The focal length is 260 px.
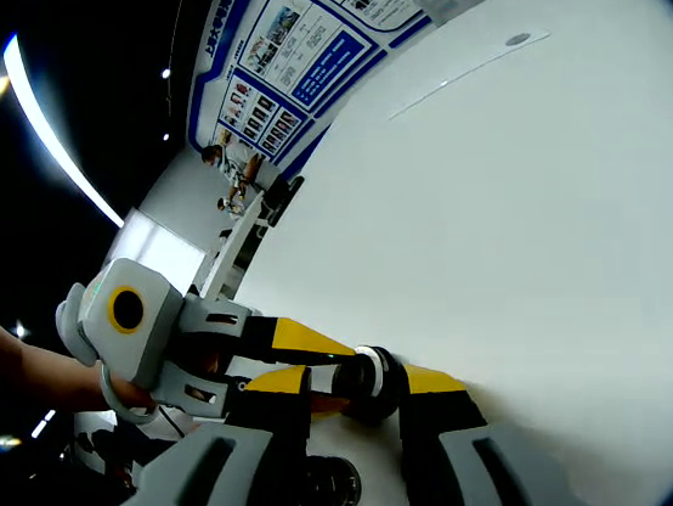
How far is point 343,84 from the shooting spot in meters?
2.090

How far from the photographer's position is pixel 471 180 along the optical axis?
155 millimetres

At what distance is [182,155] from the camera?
3.968 metres

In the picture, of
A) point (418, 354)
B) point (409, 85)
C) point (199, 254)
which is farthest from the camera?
point (199, 254)

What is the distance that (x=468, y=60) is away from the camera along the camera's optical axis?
0.848ft

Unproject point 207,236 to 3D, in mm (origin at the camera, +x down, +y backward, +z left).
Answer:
(-269, -4036, 2235)

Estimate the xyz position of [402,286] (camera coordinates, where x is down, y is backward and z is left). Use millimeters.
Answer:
(22, -163, -43)

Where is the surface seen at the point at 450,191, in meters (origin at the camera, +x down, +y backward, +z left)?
(-0.045, -0.170, -0.082)

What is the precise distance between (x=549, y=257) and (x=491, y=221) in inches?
1.78

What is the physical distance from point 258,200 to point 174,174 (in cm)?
311.6

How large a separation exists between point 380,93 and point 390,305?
0.592 metres

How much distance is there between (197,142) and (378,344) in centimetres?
493.0

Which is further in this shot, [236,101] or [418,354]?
[236,101]

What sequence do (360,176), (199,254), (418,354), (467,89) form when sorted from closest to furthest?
(418,354)
(467,89)
(360,176)
(199,254)

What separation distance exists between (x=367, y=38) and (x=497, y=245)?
2.257 meters

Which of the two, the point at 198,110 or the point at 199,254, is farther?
the point at 199,254

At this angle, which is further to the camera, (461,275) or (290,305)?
(290,305)

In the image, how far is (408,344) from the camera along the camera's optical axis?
134 millimetres

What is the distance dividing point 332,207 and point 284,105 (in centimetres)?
279.5

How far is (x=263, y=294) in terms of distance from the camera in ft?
1.356

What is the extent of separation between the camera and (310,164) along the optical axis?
0.710m

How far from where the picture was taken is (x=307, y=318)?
246mm

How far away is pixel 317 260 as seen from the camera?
301 millimetres
